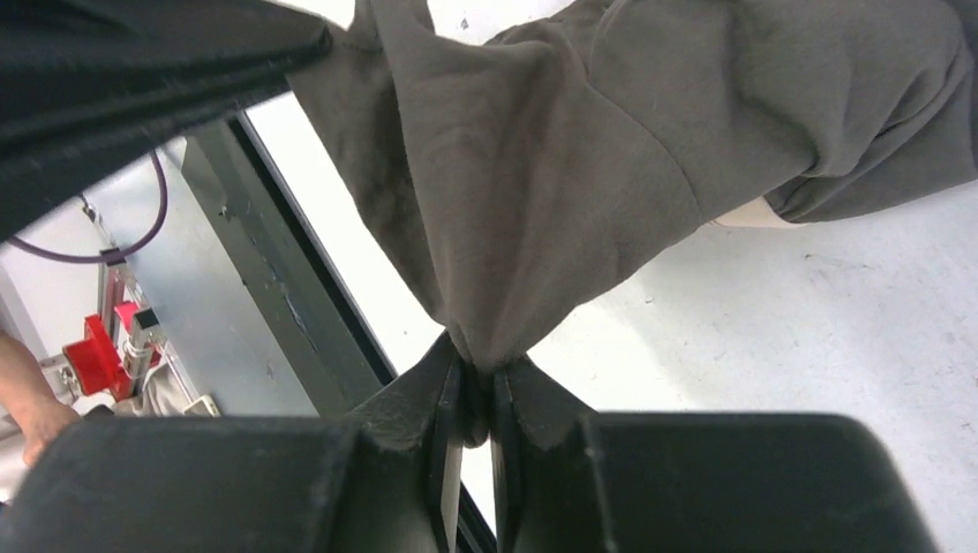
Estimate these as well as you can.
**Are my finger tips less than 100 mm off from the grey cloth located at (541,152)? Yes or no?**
Yes.

